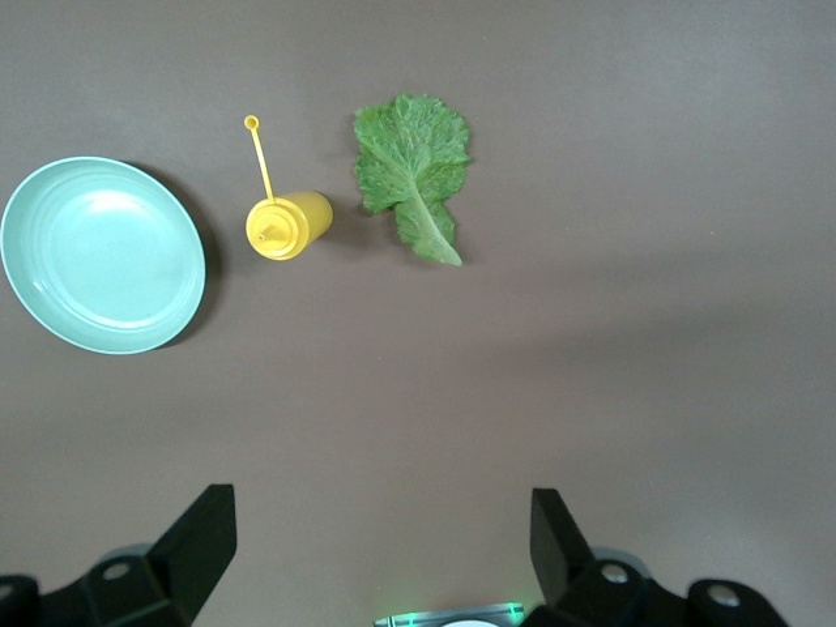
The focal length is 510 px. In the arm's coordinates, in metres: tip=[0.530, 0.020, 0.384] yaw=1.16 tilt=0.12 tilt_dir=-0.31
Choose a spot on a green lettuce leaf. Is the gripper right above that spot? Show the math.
Green lettuce leaf: pixel (413, 157)
Going straight down, the gripper lands at: (402, 285)
Gap right in the image ≈ 0.012 m
Gap up in the image ≈ 0.130 m
Image right, in the arm's axes = (cos(yaw), sin(yaw)) = (cos(1.16), sin(1.16)) = (0.399, 0.917)
Image up, in the arm's axes = (-sin(yaw), cos(yaw)) = (-0.917, 0.399)
Move = gap right × image right + gap up × image up = 0.012 × (0.399, 0.917) + 0.130 × (-0.917, 0.399) = (-0.114, 0.063) m
Goal = tip + move = (0.530, 0.020) + (-0.114, 0.063) = (0.416, 0.083) m
Length of the move = √((-0.114)² + 0.063²) = 0.130 m
Lined up (within 0.02 m)? 0.130 ≥ 0.02, so no
